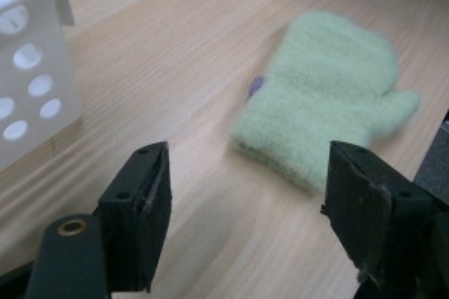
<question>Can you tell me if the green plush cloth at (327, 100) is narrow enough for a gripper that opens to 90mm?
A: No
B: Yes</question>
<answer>B: Yes</answer>
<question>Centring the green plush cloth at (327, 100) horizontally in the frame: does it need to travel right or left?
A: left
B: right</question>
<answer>A: left</answer>
